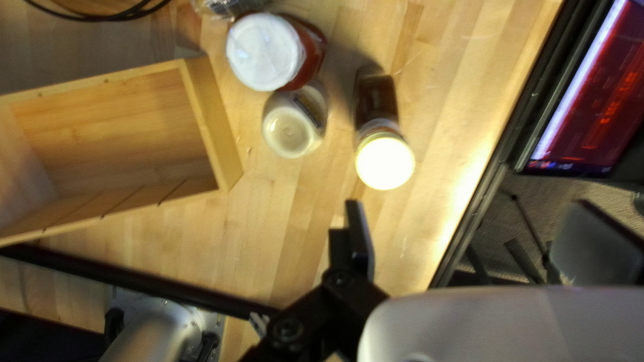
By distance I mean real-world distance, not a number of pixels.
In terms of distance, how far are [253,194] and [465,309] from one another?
404 millimetres

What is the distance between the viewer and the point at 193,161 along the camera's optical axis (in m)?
0.44

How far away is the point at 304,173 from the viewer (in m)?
0.44

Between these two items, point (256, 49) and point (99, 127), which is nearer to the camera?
point (256, 49)

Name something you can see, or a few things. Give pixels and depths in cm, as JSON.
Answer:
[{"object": "slanted wooden box", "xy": [222, 155], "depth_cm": 39.1}, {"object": "yellow-capped bottle", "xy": [384, 161], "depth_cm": 21.7}, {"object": "white-lidded red bottle", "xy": [267, 53], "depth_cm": 24.8}, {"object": "pale jar", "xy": [292, 123], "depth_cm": 27.7}]

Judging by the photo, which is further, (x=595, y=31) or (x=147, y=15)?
(x=147, y=15)

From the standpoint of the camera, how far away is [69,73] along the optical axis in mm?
419

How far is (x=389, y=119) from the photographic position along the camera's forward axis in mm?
254

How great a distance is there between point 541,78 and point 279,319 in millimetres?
400

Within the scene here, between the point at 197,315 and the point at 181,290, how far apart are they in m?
0.05

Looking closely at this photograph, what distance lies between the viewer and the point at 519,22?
0.36 metres

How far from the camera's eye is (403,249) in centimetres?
47.5

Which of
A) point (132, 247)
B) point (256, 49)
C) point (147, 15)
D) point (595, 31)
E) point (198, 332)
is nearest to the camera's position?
point (256, 49)

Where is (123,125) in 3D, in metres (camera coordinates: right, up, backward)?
(-0.240, 0.076, -0.430)

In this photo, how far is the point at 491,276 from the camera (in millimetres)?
1528

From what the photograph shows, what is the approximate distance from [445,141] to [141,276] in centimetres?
47.2

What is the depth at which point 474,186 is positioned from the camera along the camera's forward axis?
1.413 ft

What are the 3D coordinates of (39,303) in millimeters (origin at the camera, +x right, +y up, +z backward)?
(-465, -192, -581)
